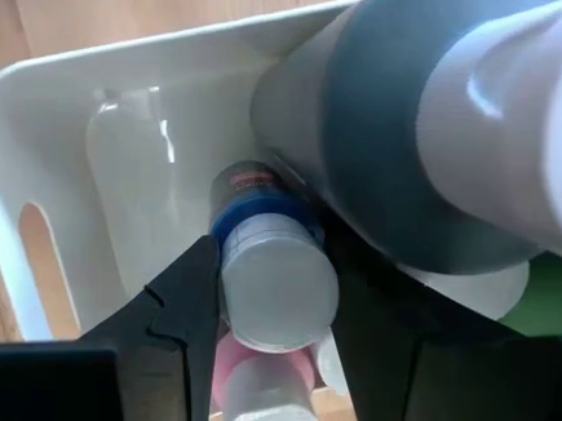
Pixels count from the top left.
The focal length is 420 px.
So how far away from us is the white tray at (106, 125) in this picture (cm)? about 19.2 cm
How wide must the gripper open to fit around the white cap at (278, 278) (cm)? about 2.4 cm
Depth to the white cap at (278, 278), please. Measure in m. about 0.089 m
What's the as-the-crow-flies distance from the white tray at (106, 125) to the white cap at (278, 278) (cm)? about 13.2 cm
